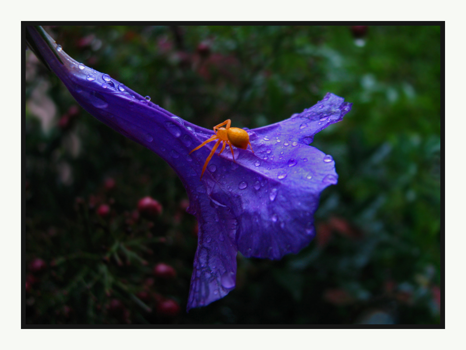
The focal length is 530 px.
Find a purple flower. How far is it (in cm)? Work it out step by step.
Location: (227, 186)
Edges: (27, 37), (313, 233)
Size in the image = √((313 - 27)² + (233 - 37)²) = 347 px
True size ≈ 5.0 cm
Depth = focal length × true size / size in the image = 530 × 5.0 / 347 = 7.6 cm
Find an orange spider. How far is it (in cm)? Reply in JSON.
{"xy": [226, 138], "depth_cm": 8.0}
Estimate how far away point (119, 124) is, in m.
0.079
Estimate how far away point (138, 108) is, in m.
0.079
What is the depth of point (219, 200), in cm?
7.6
